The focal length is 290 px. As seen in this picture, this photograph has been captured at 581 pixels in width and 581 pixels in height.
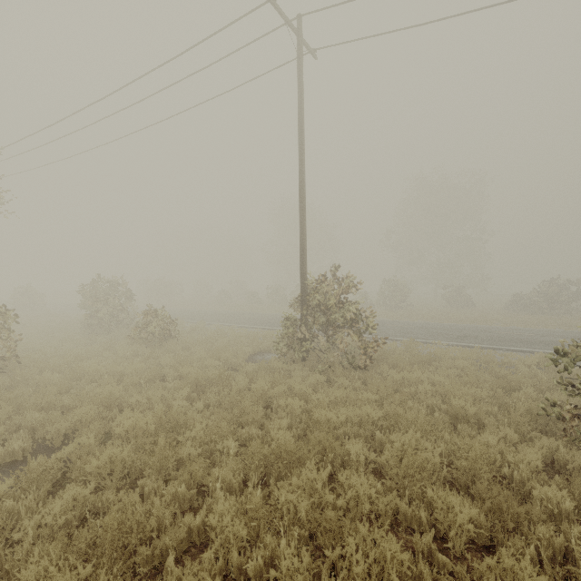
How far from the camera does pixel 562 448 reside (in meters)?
5.15

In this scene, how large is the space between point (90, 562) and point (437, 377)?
8328mm

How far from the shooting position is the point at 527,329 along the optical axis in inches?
691

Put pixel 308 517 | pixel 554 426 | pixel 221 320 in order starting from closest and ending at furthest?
pixel 308 517 → pixel 554 426 → pixel 221 320

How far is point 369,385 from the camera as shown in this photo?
8.19 metres

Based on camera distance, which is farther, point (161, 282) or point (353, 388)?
point (161, 282)

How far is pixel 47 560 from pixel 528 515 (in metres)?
5.58

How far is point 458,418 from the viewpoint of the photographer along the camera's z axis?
6312 millimetres

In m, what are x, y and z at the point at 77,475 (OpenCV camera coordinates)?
(-3.40, 2.95, 4.64)

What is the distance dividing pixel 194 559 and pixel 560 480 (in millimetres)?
5259

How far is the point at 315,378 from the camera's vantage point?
869 cm

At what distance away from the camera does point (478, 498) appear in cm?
397

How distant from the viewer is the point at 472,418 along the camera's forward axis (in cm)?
627

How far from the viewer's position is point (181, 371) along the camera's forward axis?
29.5ft

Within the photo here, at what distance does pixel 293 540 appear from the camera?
10.2 ft

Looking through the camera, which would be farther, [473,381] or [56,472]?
[473,381]

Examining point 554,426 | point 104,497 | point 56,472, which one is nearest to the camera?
point 104,497

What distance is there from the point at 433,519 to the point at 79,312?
32.7 meters

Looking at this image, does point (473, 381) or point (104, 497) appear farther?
point (473, 381)

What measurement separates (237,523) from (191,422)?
9.90 ft
